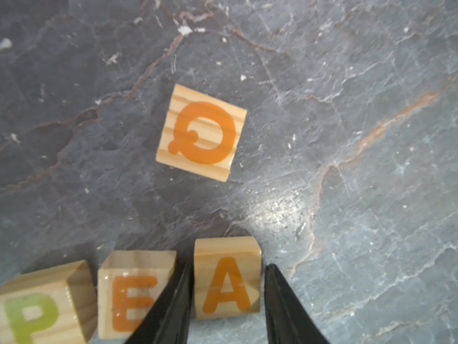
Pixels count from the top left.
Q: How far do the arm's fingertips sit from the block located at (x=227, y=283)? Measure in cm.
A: 1.1 cm
